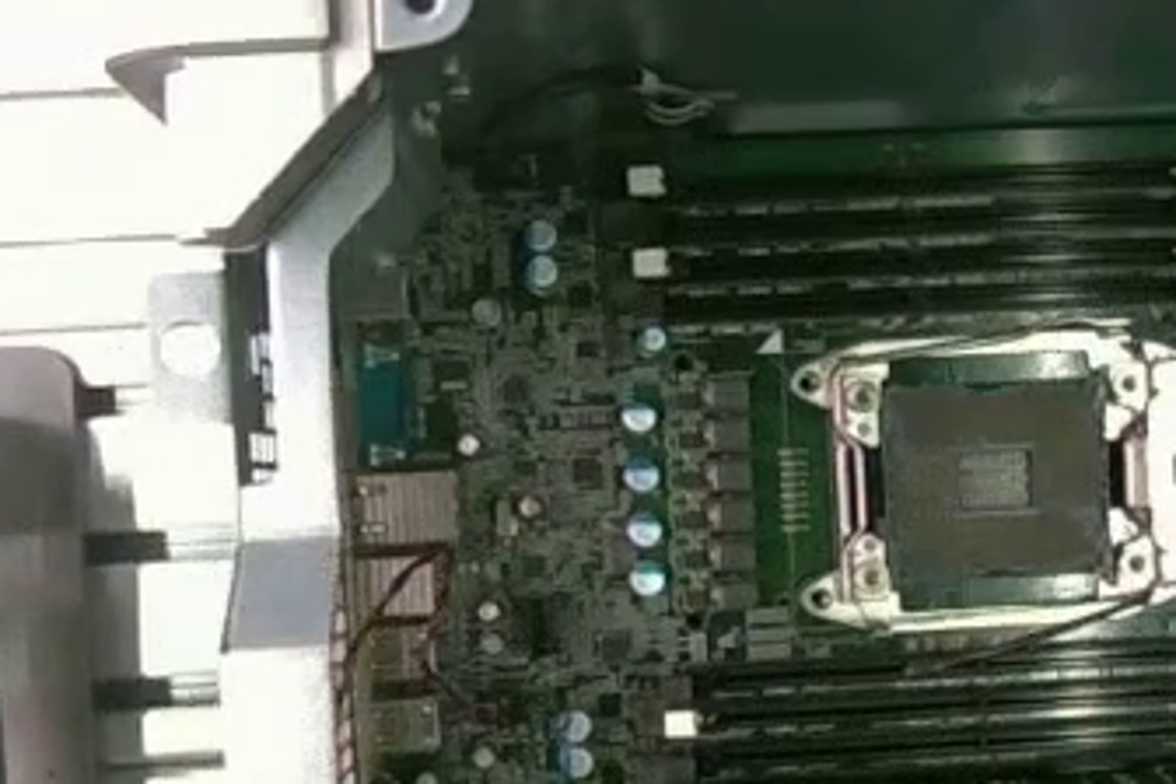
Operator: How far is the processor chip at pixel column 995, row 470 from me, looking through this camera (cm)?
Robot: It's about 35.6 cm away.
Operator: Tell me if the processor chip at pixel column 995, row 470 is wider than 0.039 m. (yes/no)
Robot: Yes.
